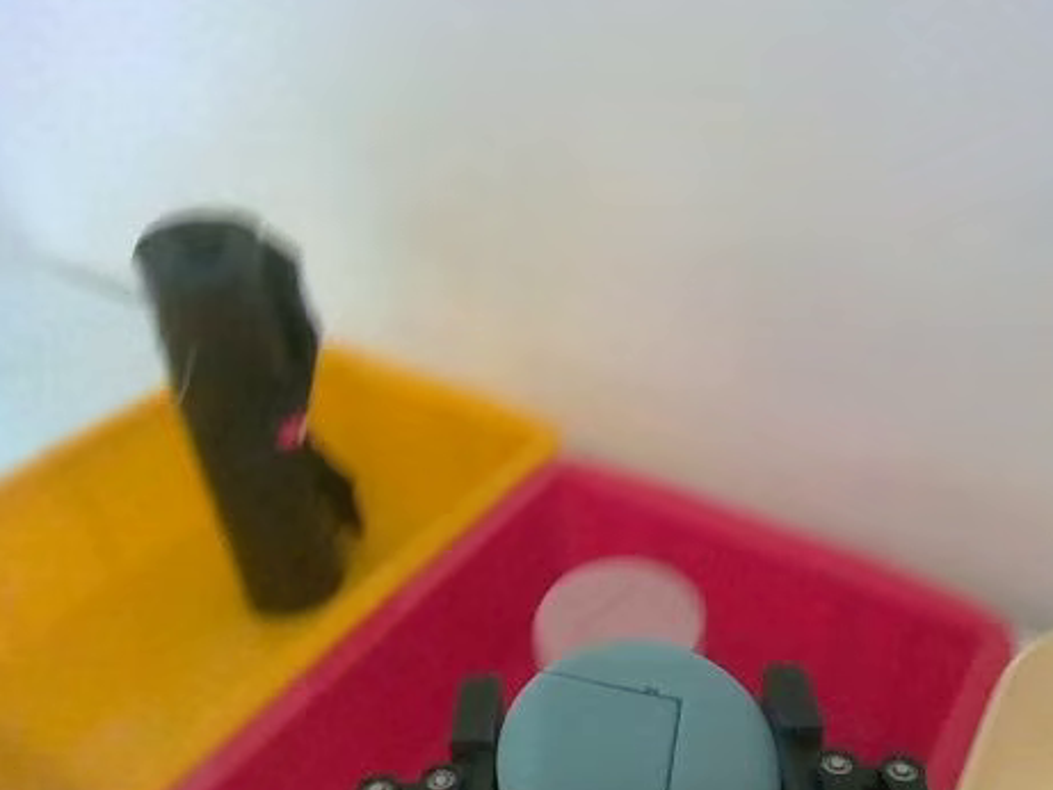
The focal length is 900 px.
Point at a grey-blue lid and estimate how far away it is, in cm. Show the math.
Location: (636, 752)
Endpoints: (498, 773), (774, 757)
Apparent span = √((774 - 498)² + (773 - 757)²) = 276 px
Actual span ≈ 4.7 cm
Distance = focal length · actual span / apparent span = 900 · 4.7 / 276 = 15.3 cm
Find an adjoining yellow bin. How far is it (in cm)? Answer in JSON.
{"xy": [67, 645], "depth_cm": 36.8}
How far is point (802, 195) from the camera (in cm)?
32.4
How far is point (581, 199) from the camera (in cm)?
37.6
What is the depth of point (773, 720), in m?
0.158
